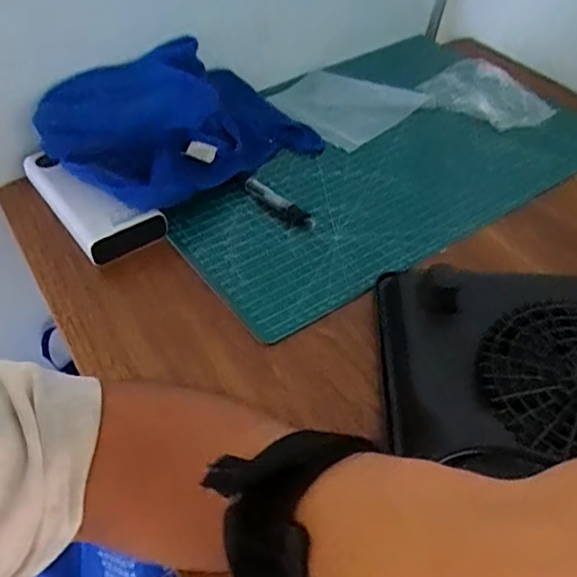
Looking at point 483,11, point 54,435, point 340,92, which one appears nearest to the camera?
point 54,435

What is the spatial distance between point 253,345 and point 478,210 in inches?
9.80

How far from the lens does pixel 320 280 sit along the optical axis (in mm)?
455

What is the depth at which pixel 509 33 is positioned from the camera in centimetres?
79.1

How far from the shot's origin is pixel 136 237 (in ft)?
1.55

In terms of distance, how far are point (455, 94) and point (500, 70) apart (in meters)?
0.05

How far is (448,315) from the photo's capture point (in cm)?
37.2

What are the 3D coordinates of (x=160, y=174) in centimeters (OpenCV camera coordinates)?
(-11.0, -9.8, 50.9)

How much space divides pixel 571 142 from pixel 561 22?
30.2 centimetres

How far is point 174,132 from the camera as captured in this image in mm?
494

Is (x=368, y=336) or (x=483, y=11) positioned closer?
(x=368, y=336)

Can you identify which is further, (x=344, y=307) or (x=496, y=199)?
(x=496, y=199)

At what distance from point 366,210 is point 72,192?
0.27m

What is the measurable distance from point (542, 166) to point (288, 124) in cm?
24.5

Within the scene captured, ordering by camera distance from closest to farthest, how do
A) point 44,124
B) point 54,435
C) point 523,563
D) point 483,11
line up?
point 523,563 → point 54,435 → point 44,124 → point 483,11

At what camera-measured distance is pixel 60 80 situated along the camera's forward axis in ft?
1.66

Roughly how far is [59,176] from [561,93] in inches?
20.87

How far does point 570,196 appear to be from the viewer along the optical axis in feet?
1.69

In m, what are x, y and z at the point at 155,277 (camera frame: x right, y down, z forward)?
(-0.104, -0.008, 0.463)

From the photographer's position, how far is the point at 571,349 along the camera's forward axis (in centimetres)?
35.0

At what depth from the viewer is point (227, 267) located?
0.46 meters

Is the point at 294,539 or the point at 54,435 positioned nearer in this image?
the point at 294,539

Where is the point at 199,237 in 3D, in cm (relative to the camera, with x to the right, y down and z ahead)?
(-7.3, -4.2, 48.6)
